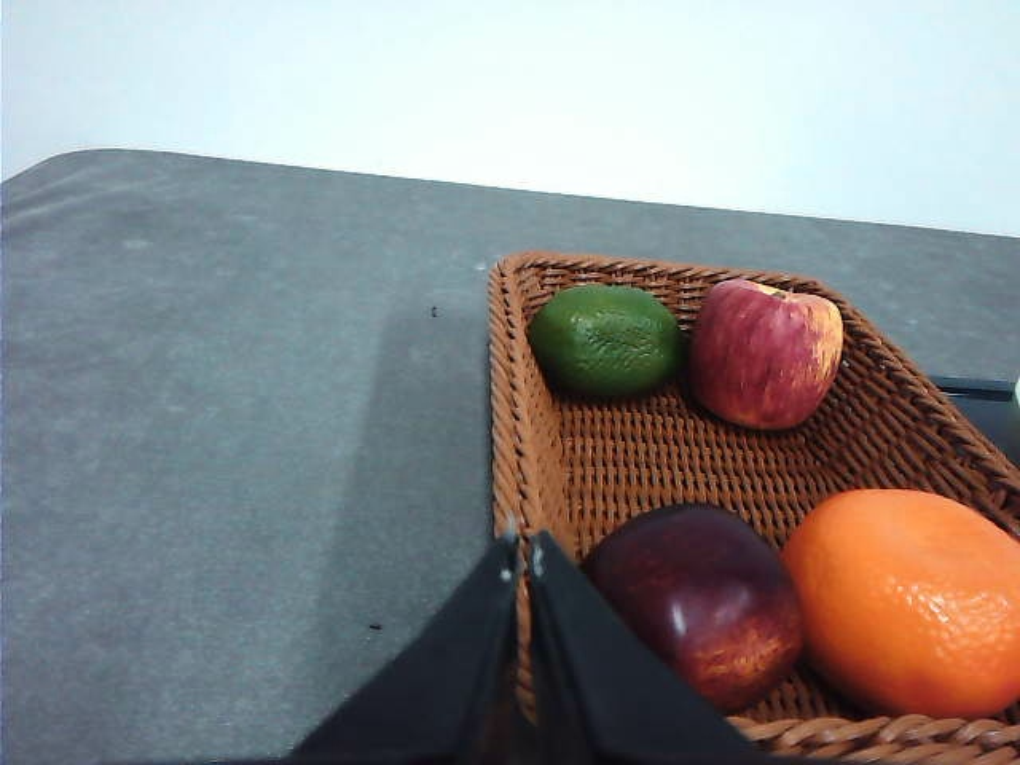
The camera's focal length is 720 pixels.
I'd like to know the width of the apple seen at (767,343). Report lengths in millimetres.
68 mm
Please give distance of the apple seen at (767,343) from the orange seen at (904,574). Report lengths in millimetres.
142 mm
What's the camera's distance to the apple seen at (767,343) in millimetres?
334 mm
